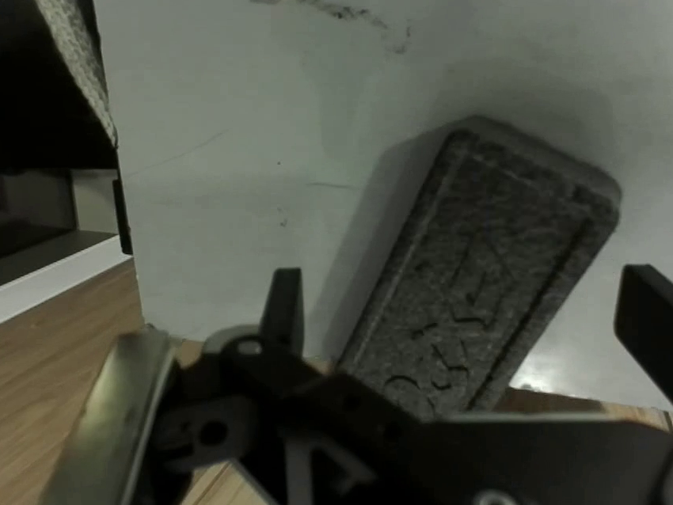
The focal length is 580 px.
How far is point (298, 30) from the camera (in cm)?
19.3
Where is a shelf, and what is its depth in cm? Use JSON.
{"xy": [209, 102], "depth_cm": 21.1}
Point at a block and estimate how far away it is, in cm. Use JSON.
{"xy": [478, 260], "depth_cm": 16.8}
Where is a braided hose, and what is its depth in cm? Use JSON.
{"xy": [65, 34], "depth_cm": 23.3}
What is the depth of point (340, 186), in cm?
20.4
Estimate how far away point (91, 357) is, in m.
0.797
